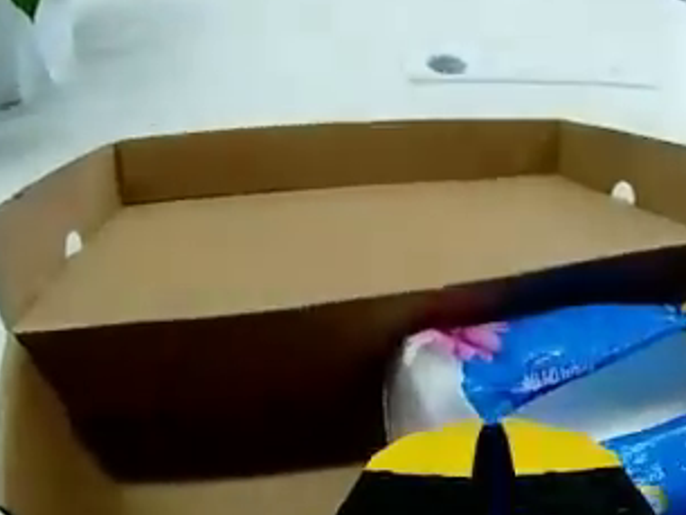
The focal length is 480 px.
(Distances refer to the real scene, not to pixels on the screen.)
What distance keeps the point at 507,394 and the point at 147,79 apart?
44.1 centimetres

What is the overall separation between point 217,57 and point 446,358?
1.369ft

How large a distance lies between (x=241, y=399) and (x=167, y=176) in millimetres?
156

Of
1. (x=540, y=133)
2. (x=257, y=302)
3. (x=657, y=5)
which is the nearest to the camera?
(x=257, y=302)

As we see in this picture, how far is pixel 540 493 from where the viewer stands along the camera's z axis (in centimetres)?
7.0

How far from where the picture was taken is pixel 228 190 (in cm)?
28.4

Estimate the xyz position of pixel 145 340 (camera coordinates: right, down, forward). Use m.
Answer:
(-0.068, 0.028, 0.149)

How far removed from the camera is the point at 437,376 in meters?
0.14

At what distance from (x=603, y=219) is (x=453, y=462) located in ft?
0.53

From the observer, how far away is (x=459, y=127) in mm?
286

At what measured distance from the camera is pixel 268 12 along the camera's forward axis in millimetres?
530

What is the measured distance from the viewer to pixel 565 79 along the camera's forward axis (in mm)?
425

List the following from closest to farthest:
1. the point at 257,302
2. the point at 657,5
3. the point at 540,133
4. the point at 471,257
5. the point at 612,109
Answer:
1. the point at 257,302
2. the point at 471,257
3. the point at 540,133
4. the point at 612,109
5. the point at 657,5

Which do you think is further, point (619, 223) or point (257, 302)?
point (619, 223)

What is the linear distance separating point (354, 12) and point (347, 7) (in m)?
0.02

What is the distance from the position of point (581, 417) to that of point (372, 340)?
0.07 metres

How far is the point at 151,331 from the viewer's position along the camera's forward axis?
0.15m

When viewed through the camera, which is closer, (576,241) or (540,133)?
(576,241)

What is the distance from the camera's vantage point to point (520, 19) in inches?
21.18

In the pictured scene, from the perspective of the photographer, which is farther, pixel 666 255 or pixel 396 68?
pixel 396 68

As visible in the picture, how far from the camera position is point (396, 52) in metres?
0.45

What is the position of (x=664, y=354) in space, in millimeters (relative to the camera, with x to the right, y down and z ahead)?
(100, 34, 126)

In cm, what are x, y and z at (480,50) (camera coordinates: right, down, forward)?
(13.9, -22.4, 46.3)
